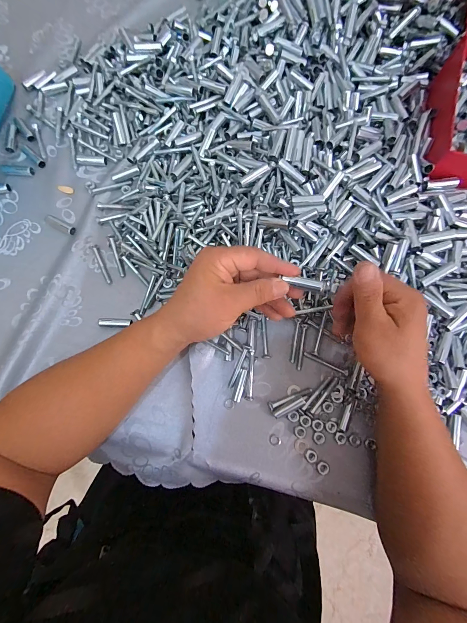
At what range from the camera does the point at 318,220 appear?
0.355 meters

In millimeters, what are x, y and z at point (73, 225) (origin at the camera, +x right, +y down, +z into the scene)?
(-213, -114, 379)

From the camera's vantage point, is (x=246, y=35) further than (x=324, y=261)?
Yes

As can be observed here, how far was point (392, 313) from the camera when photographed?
0.818ft

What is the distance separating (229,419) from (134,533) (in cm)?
23.5

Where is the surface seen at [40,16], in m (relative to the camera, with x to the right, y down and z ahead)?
(-0.309, -0.472, 0.457)

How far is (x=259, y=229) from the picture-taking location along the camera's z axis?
0.358 metres

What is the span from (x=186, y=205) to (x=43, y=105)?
0.278 metres

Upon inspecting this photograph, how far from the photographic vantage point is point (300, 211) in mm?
346

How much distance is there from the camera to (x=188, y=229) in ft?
1.165

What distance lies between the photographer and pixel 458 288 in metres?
0.339

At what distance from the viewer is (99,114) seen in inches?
16.19

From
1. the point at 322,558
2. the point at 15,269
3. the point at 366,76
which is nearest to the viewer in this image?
the point at 15,269

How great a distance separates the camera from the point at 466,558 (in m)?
0.245

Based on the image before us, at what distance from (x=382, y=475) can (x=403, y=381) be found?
0.122 m

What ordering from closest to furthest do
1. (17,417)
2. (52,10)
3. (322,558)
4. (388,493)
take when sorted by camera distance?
(17,417) < (388,493) < (52,10) < (322,558)

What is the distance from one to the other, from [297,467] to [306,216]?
0.961 ft

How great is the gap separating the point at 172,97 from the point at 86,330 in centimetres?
33.7

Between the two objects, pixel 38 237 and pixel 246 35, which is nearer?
pixel 38 237

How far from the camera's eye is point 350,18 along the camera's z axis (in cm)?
40.7

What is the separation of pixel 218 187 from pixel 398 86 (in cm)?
31.3

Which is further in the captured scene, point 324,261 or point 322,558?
point 322,558

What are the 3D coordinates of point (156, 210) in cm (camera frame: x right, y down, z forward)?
(-9.7, -12.7, 36.0)
